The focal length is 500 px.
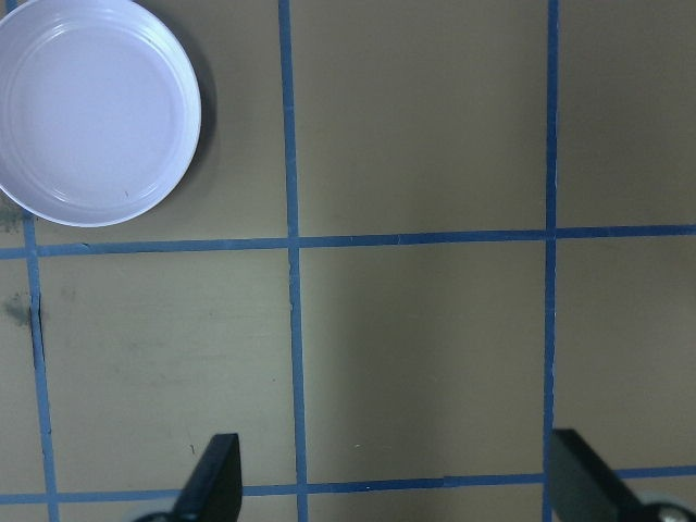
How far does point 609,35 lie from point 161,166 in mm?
426

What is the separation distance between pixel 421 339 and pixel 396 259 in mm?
81

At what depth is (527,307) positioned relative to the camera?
479mm

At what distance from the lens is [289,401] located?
48.1cm

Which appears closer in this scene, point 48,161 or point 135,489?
point 48,161

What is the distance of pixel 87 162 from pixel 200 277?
0.144m

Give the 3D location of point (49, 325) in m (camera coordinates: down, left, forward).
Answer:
(0.064, 0.285, 0.470)

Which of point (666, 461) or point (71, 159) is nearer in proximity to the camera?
point (71, 159)

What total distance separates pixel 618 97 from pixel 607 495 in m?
0.447

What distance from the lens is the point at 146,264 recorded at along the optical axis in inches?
18.37

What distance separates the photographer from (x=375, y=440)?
48.7 centimetres

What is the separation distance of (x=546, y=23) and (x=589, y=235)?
0.652ft

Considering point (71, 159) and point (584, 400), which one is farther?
point (584, 400)

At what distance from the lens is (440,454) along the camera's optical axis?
489mm

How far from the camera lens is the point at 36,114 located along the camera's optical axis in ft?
1.470

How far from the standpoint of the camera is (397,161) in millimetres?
464

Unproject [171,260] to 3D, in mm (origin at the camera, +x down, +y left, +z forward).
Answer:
(2, 170, 467)

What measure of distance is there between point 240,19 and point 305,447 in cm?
40.2

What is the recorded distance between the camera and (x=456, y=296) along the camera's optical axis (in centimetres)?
47.6

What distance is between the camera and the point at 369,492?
49.1 centimetres

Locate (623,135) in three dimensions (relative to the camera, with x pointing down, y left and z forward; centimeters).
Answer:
(-11.4, -25.1, 46.6)
